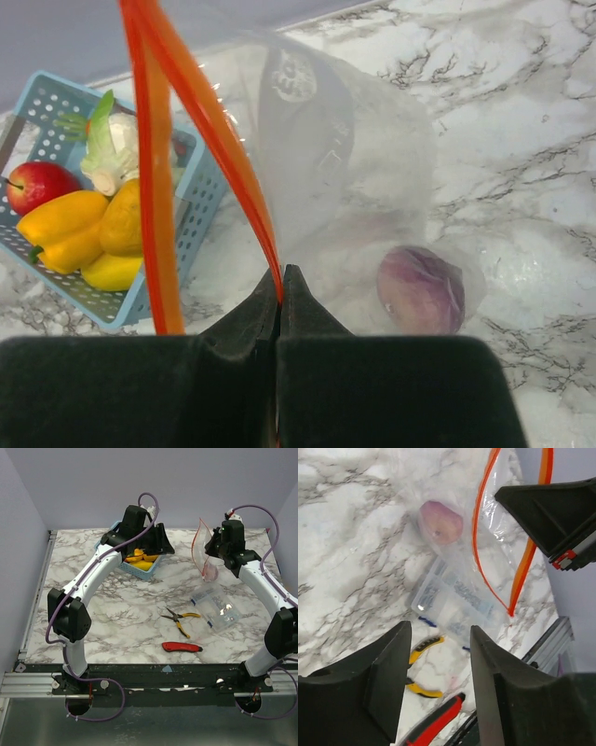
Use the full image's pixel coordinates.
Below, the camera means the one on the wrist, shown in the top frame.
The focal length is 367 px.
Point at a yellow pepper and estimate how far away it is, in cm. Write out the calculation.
Pixel: (65, 223)
Edges: (54, 198), (85, 265)
Apparent span = √((85 - 54)² + (265 - 198)²) = 74 px
True span ≈ 7.3 cm
Distance = focal length · true span / apparent span = 367 · 7.3 / 74 = 36.2 cm
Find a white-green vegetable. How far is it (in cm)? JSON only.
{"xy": [110, 150], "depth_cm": 37.3}
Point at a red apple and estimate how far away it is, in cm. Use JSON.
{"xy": [32, 183], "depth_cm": 44.0}
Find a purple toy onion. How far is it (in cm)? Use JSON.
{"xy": [421, 290], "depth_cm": 26.9}
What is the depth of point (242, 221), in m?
0.414
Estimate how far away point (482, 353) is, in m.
0.033
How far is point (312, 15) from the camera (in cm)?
42.9
